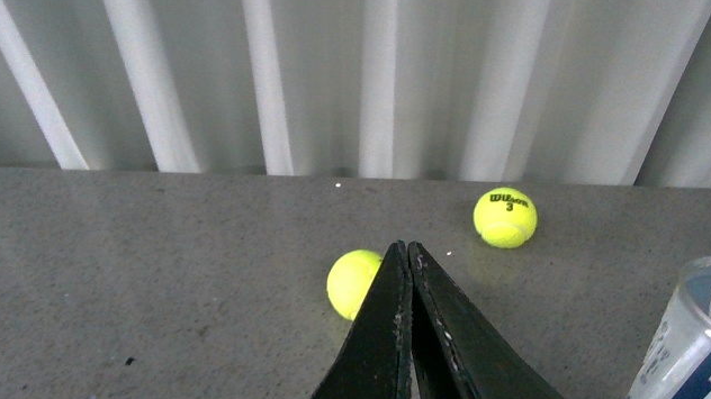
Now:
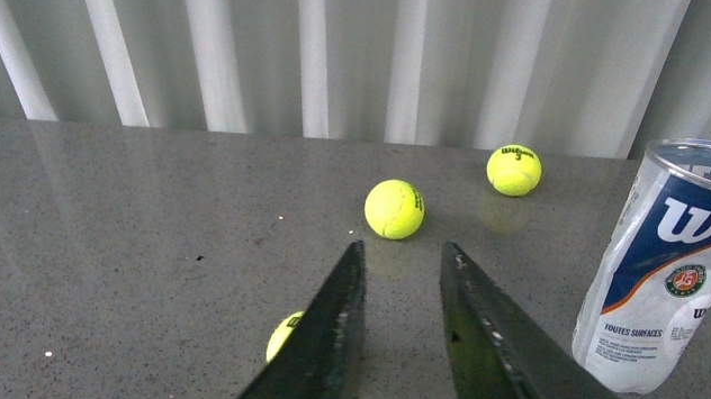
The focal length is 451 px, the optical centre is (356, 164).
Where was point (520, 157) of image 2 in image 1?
[512, 207]
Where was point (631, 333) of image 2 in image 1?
out of view
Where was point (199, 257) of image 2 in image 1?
[129, 360]
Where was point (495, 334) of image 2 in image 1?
on the gripper
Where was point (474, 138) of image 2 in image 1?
[460, 168]
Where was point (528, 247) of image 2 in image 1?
[522, 322]
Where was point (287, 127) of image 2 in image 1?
[248, 162]
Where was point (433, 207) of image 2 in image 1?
hidden
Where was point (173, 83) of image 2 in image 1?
[113, 119]
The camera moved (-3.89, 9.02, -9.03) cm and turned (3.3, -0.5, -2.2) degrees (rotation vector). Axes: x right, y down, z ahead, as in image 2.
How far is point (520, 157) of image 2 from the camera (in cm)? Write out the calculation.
Same point in image 1: (512, 207)
Lens distortion: small
With the camera's turn undone = (512, 207) rotated by (-3.3, 0.5, 2.2) degrees = (515, 240)
Parallax in y = 240 - 157 = 83 px
Pixels from centre = 240 - 164 = 76 px
Depth = (focal length × move down - pixels from centre × move ahead) / parallax = (451 × 9.02 - 76 × (-9.03)) / 83 = (4068.02 - (-686.28)) / 83 = 4754.3 / 83 = 57.3 cm
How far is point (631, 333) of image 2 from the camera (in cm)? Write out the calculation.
Same point in image 1: out of view, so can't triangulate
Estimated depth ≈ 33.5 cm
